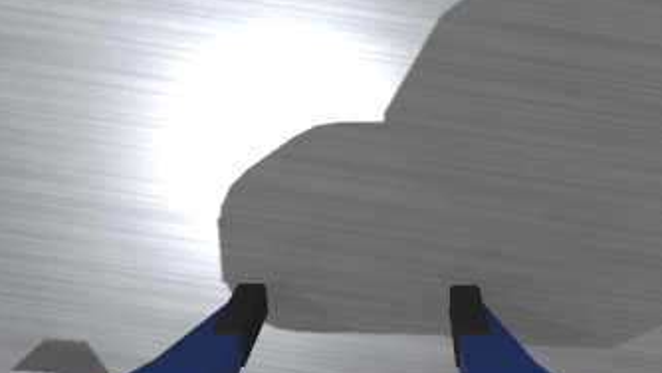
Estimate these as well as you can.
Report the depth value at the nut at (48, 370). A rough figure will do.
5 inches.

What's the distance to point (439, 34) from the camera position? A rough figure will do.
4 inches.

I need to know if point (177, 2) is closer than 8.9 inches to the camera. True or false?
True.

